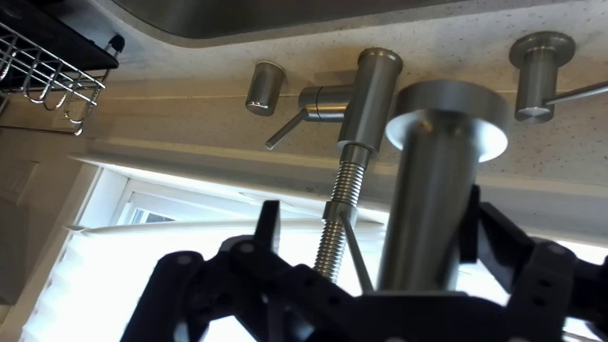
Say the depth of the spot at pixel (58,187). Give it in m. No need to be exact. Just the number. 0.83
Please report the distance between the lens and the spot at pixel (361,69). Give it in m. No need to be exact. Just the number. 0.40
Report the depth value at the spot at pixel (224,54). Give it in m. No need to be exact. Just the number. 0.50
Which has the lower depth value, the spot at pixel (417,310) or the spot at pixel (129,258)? spot at pixel (417,310)
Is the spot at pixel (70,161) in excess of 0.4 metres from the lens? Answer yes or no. Yes
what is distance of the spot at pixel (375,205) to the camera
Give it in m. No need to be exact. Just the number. 0.42
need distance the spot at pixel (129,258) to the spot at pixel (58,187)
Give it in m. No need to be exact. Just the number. 0.26
